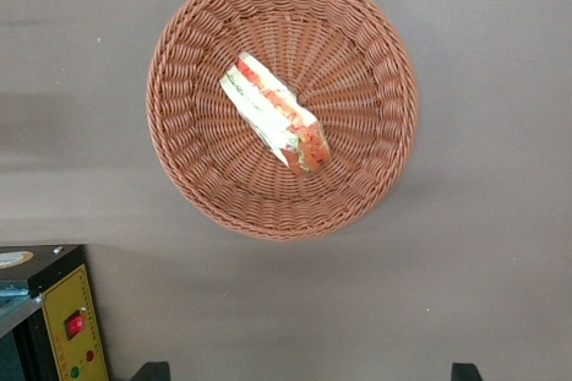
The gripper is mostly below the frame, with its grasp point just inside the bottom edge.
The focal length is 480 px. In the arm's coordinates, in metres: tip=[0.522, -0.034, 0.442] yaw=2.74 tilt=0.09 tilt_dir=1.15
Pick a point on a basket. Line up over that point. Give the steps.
Basket: pixel (282, 195)
Spot straight below the gripper: (338, 173)
Offset right in the picture: about -0.068 m
Offset up in the picture: about -0.026 m
Picture right, in the arm's axes = (cos(yaw), sin(yaw)) = (cos(2.74), sin(2.74)) = (-0.920, 0.391)
Picture up, in the arm's axes = (-sin(yaw), cos(yaw)) = (-0.391, -0.920)
Move = offset right * picture right + offset up * picture up = -0.068 * (-0.920, 0.391) + (-0.026) * (-0.391, -0.920) = (0.073, -0.003) m
Target = tip + move = (0.522, -0.034) + (0.073, -0.003) = (0.595, -0.037) m
Distance to move = sqrt(0.073^2 + (-0.003)^2) = 0.073 m
Already lined up (within 0.02 m)? 0.073 >= 0.02, so no
